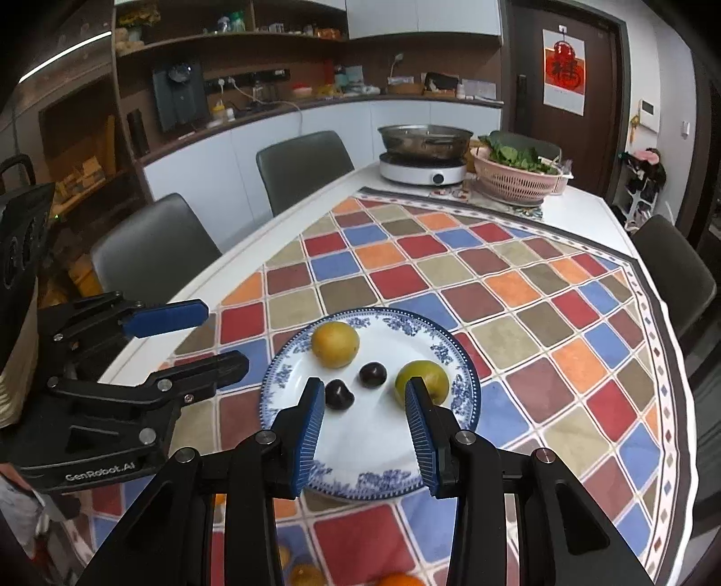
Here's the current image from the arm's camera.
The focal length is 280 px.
Input: What width must the gripper clear to close on the yellow fruit at (334, 341), in millimeters? Number only.
Output: 47
Input: Do you think the pot at (419, 141) or the yellow fruit at (334, 341) is closer to the camera?
Output: yellow fruit
